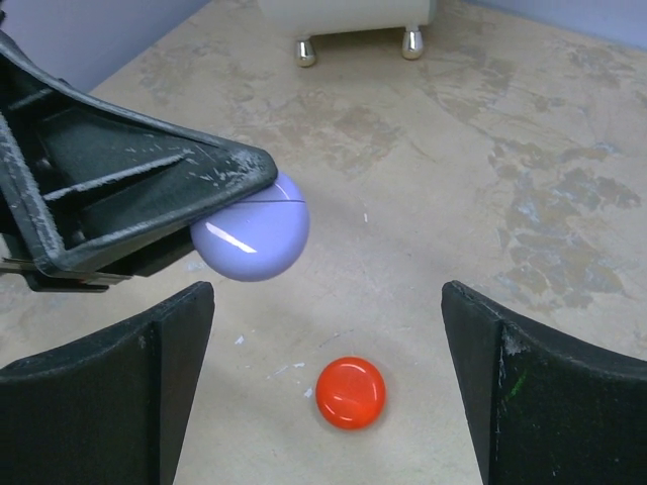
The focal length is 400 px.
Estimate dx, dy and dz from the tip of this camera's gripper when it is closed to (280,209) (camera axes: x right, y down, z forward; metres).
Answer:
(-0.019, -0.031, 0.009)

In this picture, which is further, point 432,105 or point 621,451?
point 432,105

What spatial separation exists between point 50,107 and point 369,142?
299 mm

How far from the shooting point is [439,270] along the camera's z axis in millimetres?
324

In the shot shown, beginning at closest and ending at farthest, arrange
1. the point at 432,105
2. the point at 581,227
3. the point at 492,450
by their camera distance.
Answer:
the point at 492,450
the point at 581,227
the point at 432,105

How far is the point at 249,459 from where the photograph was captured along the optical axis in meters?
0.278

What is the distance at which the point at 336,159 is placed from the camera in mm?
398

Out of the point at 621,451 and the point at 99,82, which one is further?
the point at 99,82

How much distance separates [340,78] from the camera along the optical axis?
0.456m

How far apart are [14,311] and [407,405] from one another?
36.7 cm

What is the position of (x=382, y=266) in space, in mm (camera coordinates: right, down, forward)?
(44, 15, 334)

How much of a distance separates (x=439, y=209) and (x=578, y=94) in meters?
0.197

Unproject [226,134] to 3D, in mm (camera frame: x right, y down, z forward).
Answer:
(-114, -125, 438)

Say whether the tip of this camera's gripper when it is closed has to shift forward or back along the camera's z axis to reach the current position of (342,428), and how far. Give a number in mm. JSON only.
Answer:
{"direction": "forward", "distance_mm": 116}

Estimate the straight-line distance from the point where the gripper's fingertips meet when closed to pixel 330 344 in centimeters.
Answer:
17.0

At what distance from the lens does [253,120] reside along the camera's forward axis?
0.443 metres

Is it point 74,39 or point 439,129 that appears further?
point 74,39

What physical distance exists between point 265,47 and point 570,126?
0.367 meters

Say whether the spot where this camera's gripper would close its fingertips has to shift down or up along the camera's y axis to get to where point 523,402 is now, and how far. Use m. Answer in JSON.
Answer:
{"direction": "down", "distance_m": 0.018}

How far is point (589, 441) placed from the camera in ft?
0.214

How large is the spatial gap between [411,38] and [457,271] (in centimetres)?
27.3

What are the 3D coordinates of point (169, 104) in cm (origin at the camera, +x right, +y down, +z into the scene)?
(-19.6, -17.4, 48.0)

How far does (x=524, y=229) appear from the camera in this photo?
1.083ft

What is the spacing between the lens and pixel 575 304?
0.294 meters

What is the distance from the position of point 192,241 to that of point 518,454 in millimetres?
145

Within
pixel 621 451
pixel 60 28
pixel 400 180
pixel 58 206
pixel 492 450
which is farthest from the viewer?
pixel 60 28

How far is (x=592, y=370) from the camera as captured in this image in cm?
6.7
